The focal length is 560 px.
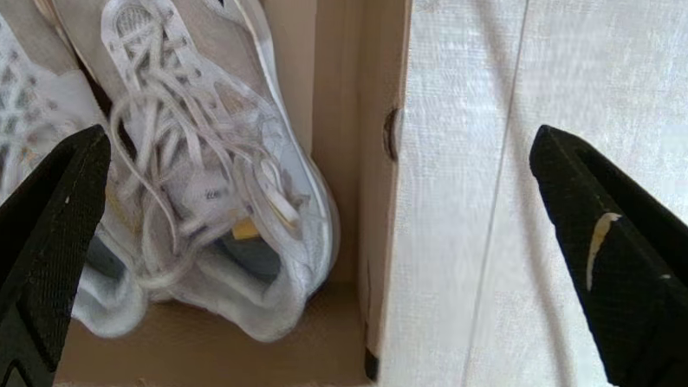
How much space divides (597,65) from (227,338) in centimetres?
30.7

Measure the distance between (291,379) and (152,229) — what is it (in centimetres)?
11.8

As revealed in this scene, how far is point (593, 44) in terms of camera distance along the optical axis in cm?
39.4

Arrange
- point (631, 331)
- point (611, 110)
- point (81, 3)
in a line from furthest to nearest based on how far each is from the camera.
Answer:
point (611, 110) > point (81, 3) > point (631, 331)

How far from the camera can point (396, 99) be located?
0.276 metres

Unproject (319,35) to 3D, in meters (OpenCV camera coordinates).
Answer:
(-0.017, -0.107, 0.374)

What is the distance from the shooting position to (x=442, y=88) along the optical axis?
39.6 centimetres

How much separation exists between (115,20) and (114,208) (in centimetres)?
11.1

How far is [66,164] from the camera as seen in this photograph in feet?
0.328

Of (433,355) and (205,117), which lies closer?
(205,117)

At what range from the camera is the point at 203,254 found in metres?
0.315

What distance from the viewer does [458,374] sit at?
0.475 metres

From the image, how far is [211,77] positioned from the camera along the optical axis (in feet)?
1.044

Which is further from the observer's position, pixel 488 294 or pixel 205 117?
pixel 488 294

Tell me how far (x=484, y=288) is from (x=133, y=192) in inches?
11.13

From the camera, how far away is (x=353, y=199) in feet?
1.343

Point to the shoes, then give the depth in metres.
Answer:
(169,106), 0.302 metres

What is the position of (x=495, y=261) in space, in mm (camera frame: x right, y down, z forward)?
(113, 51, 444)
